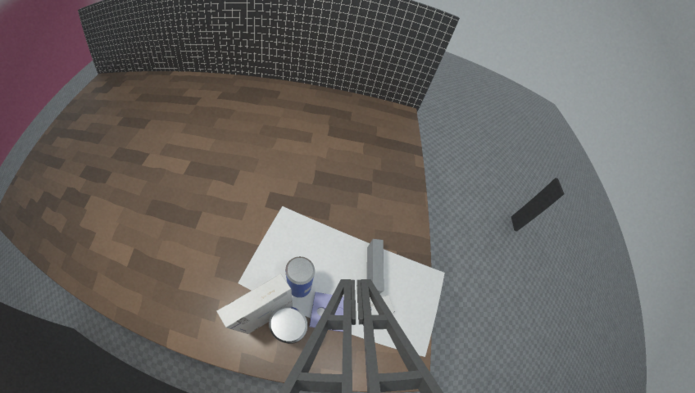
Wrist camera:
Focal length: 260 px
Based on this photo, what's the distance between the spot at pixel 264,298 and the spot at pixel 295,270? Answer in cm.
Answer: 9.3
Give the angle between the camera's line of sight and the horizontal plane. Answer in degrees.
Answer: 55
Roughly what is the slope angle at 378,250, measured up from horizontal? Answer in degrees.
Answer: 0
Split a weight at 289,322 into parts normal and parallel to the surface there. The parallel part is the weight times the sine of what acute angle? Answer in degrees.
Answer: 0
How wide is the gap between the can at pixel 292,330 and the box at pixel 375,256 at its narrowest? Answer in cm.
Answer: 15.5
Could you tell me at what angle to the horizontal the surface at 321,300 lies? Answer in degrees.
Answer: 0
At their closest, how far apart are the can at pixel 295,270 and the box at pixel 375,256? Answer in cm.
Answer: 12.7
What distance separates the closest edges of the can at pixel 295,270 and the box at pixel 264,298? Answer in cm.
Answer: 1.2
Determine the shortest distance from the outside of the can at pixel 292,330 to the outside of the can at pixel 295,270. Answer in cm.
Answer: 3.9
